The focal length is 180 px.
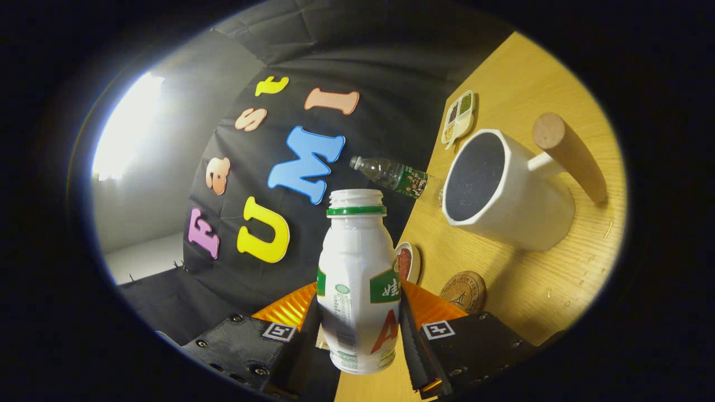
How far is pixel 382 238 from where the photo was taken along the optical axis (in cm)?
10.7

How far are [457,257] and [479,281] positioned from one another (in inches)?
3.14

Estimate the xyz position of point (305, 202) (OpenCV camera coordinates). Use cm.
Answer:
(-25.5, -2.9, 77.9)

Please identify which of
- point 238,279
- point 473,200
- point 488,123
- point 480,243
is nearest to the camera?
point 473,200

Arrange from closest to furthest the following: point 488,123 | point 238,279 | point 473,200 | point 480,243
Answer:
point 473,200
point 480,243
point 488,123
point 238,279

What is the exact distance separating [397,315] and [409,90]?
1.078 m

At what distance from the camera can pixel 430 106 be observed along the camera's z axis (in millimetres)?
770

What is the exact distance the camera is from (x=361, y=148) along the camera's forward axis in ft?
2.607

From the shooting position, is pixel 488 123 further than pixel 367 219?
Yes

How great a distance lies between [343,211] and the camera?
4.10 inches

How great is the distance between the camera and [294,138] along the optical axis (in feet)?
2.677

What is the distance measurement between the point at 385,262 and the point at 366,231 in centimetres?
2.4

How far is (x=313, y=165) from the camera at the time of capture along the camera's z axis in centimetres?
79.7

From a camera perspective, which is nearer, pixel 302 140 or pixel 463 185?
pixel 463 185

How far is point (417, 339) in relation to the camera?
61 mm

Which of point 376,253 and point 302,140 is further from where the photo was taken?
point 302,140

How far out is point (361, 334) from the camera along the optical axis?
3.53 inches

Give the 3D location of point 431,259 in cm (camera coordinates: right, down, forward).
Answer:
(13.2, 11.4, 32.6)

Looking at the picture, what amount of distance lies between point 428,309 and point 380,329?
0.035 m

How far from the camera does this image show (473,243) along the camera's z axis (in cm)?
22.6

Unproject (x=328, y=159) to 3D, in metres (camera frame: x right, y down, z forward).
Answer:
(-0.157, -0.255, 0.799)

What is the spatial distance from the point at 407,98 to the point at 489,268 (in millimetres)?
966

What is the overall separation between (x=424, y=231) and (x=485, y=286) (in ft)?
0.926
